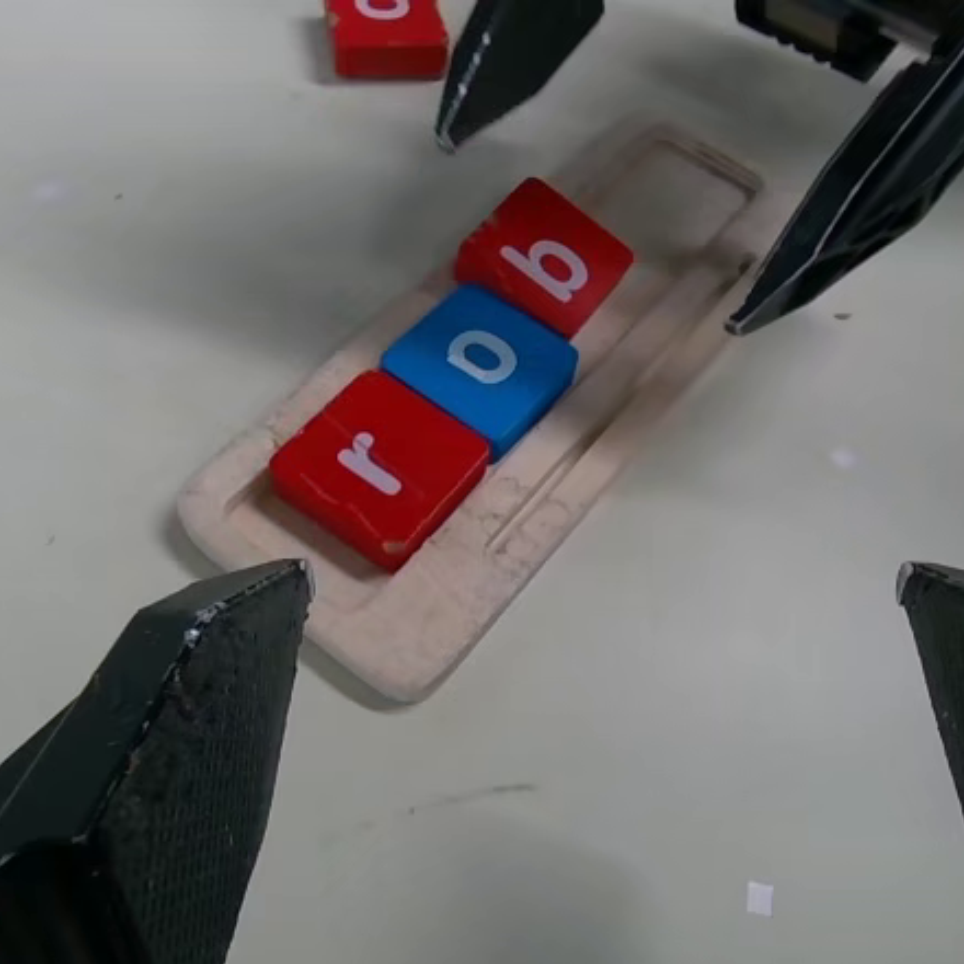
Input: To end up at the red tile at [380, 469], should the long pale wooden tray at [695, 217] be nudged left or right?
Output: left
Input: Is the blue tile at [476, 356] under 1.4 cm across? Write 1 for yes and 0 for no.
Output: 0
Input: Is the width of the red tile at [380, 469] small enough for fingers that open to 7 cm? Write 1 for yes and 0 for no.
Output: 1
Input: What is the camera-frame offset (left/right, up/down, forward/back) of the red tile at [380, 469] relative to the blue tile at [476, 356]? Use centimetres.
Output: left: 1.7 cm, then down: 2.4 cm, then back: 1.6 cm
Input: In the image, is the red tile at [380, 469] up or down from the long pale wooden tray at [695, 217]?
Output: down
